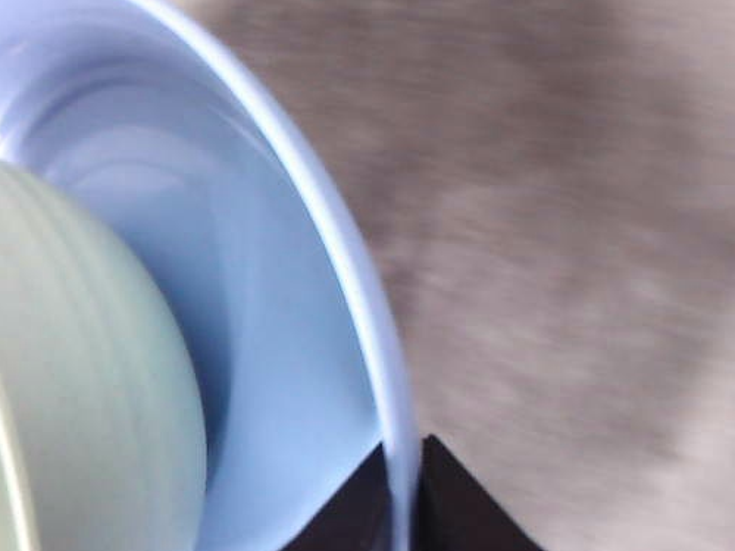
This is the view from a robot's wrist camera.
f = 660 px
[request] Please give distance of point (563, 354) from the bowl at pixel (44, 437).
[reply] 4.6 inches
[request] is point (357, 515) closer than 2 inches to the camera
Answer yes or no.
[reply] No
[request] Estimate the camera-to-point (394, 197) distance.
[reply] 7.5 inches
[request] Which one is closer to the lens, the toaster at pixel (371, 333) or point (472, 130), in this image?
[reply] I don't see the toaster anywhere in the frame.
